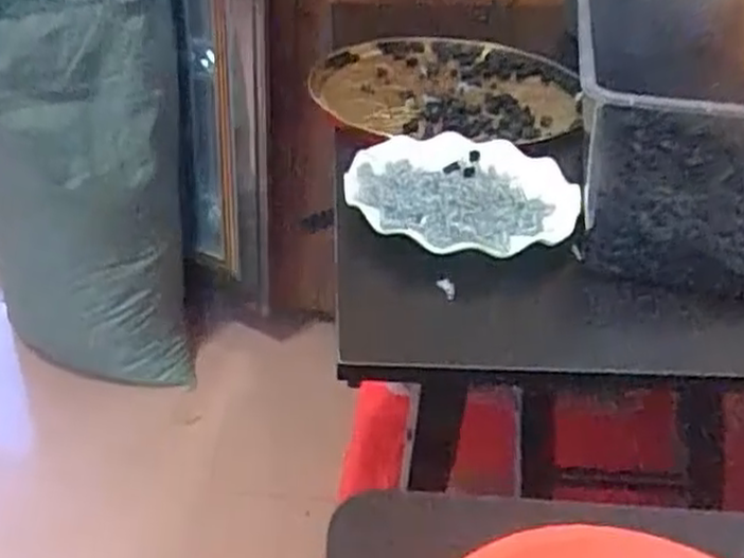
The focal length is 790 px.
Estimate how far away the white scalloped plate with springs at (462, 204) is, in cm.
65.9
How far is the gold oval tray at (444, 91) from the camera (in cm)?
89.6
